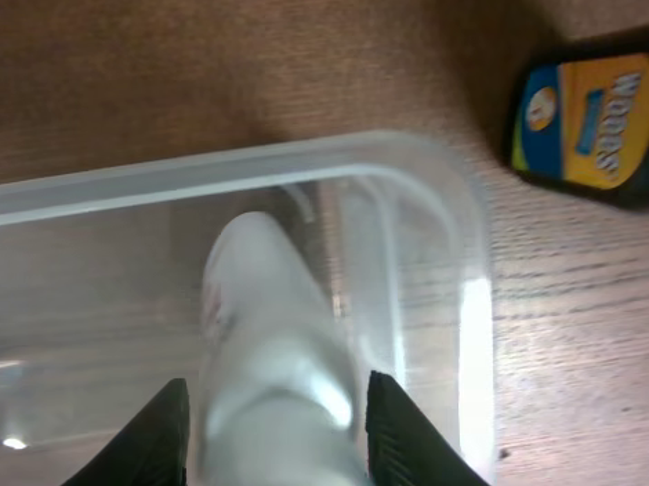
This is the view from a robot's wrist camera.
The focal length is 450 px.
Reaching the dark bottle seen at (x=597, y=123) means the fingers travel four inches to the right, two inches up and two inches forward.
